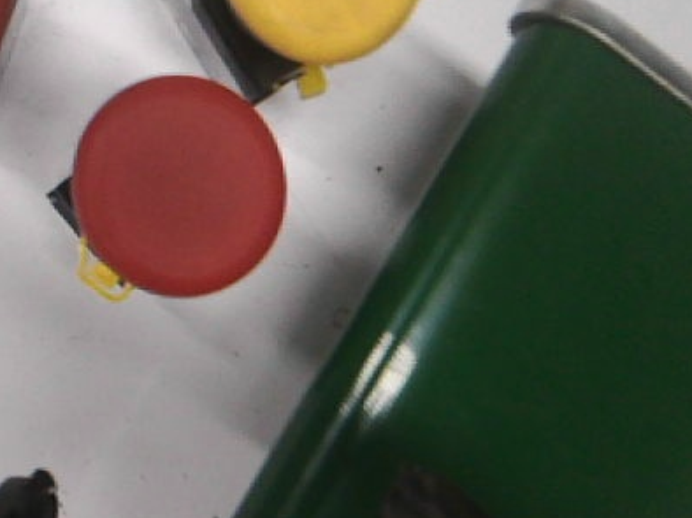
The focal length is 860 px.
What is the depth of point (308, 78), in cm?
19.5
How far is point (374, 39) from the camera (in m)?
0.158
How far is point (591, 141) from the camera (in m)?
0.172
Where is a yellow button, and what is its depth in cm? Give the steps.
Pixel: (324, 9)
Opposite edges: (234, 8), (411, 8)
Size in the image = 411 − 234 = 177 px
Actual size ≈ 3.2 cm
Distance = focal length × actual size ÷ size in the image = 860 × 3.2 ÷ 177 = 15.5 cm
